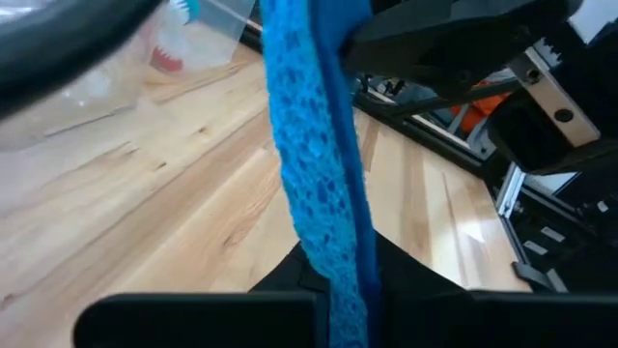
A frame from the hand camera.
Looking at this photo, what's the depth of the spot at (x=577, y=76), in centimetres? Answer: 14.2 cm
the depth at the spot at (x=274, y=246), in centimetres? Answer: 24.7 cm
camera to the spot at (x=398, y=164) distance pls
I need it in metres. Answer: 0.478 m
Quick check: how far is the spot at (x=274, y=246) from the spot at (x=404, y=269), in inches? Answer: 7.5 in
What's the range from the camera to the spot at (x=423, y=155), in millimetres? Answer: 561 mm
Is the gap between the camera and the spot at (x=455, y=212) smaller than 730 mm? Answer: Yes
